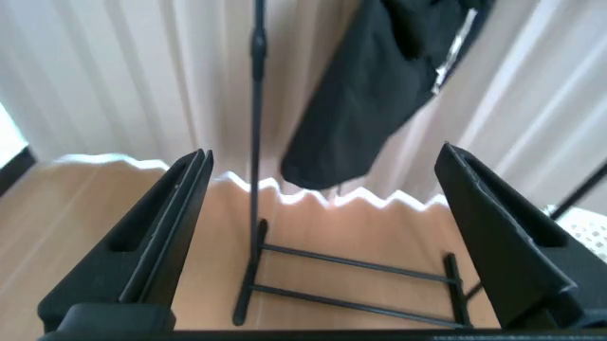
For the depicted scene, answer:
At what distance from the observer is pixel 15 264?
111.3cm

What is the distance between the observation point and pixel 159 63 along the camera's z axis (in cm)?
118.8

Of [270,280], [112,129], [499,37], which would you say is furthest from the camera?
[112,129]

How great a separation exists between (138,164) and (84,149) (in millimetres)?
279

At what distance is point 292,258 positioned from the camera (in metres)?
1.272

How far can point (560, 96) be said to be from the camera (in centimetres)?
105.7

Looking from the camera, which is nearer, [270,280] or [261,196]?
[270,280]

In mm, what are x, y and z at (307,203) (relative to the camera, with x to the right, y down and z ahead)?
(25, 157, 1516)

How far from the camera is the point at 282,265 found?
4.083ft

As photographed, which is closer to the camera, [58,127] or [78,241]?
[78,241]

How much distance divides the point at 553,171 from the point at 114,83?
1862mm

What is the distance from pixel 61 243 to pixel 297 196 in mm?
993

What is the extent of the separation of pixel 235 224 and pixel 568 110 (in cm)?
133.9

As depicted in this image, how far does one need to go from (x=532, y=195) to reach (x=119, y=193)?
6.176 feet

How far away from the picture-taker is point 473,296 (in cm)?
121.8

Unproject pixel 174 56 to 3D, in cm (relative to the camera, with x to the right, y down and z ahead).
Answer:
(-48.3, -43.1, 115.8)

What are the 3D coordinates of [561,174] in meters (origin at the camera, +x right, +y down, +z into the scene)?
(1.077, 0.016, 1.289)

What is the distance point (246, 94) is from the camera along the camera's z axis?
3.968 ft

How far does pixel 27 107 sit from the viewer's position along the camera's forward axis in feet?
4.459

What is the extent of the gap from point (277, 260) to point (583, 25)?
1.266 m

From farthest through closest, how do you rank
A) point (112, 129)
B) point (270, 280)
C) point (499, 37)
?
point (112, 129), point (270, 280), point (499, 37)

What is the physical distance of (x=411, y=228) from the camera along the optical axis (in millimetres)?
1466
